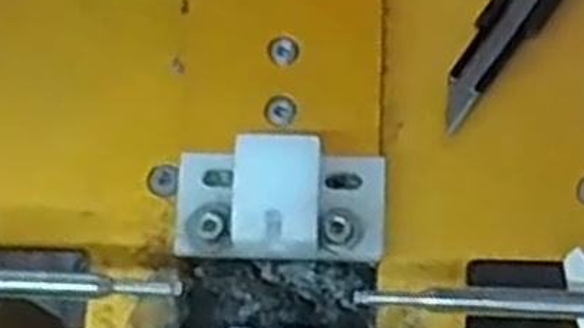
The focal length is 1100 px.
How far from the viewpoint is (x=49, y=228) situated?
284 millimetres

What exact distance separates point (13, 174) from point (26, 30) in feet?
0.132

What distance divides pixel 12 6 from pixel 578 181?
158mm

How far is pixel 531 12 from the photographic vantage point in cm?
29.0

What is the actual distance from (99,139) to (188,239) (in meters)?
0.044

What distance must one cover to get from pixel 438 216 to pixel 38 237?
0.102 meters

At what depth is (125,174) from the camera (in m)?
0.288

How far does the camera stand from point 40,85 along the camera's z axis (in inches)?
11.71

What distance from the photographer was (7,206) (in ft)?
0.938

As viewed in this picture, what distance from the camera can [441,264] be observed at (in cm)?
27.5

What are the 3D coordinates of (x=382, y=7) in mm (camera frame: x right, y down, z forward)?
(23, -40, 286)

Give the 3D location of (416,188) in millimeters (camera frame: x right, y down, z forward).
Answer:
(32, 6, 281)

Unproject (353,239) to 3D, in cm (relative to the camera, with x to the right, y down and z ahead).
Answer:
(1.5, 1.8, 26.3)

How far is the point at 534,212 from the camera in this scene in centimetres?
27.8

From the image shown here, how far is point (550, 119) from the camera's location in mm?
284

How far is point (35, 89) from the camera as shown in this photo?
11.70 inches

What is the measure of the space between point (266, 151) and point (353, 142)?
29 millimetres

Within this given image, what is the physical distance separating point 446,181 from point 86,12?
10.7 centimetres
